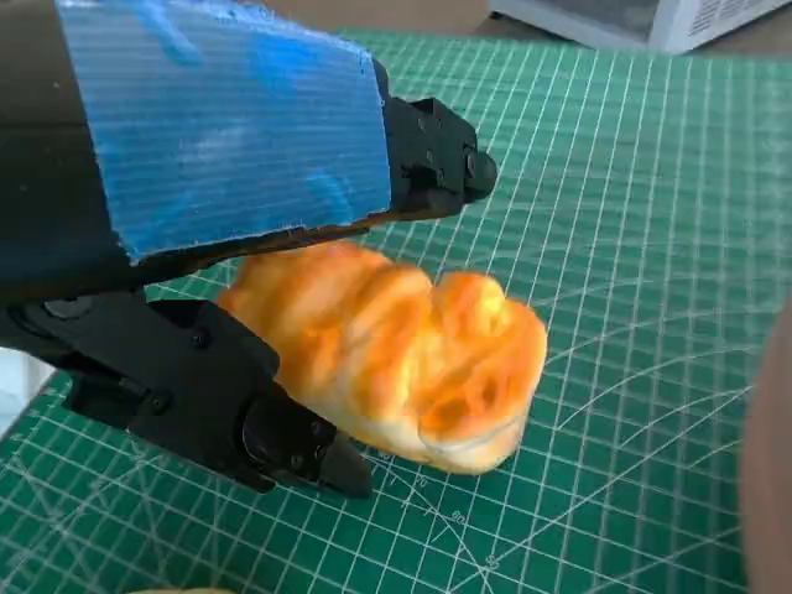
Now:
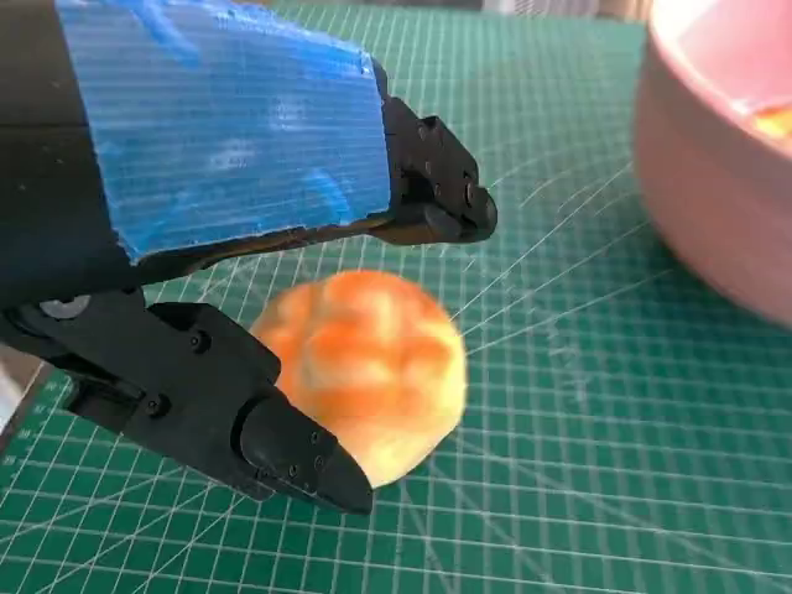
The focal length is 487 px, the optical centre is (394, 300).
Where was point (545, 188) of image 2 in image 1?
[608, 398]
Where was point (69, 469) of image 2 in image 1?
out of view
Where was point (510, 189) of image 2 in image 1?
[549, 391]
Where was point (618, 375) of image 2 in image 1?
out of view
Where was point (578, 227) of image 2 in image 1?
[645, 492]
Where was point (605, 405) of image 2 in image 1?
out of view
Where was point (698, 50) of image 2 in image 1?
out of view
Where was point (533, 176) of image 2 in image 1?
[596, 369]
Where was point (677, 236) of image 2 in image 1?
out of view
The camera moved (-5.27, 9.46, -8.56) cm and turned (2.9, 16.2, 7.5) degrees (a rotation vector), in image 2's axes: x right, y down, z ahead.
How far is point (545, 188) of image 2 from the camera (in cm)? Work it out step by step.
Same point in image 1: (608, 398)
Lens distortion: small
Corrected for the turn = (608, 398) rotated by (-2.9, -16.2, -7.5) degrees = (471, 397)
Shift in y = 397 − 188 = 209 px
Pixels from centre = 397 − 300 = 97 px
Depth = (focal length × move down − pixels from centre × move ahead) / shift = (487 × 9.46 − 97 × (-8.56)) / 209 = (4607.02 − (-830.32)) / 209 = 5437.34 / 209 = 26.0 cm
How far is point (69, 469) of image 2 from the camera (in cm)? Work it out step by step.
Same point in image 1: out of view, so can't triangulate
Estimated depth ≈ 16.8 cm
